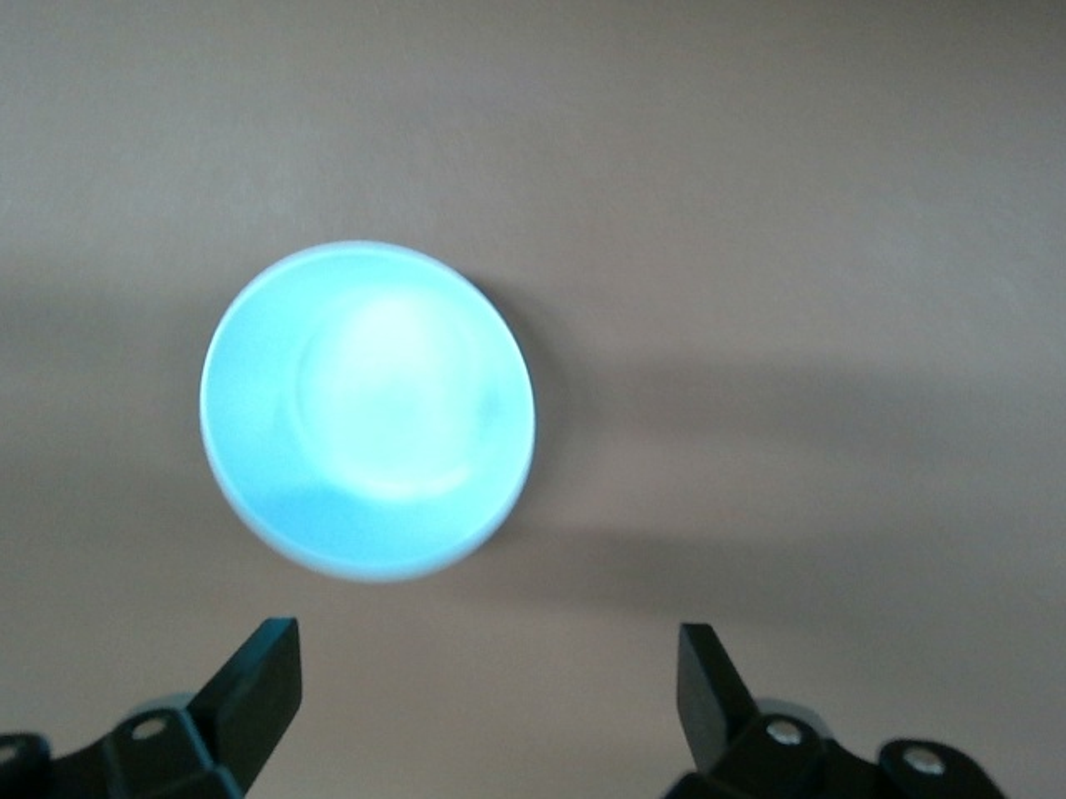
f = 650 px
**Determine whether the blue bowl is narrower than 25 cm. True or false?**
True

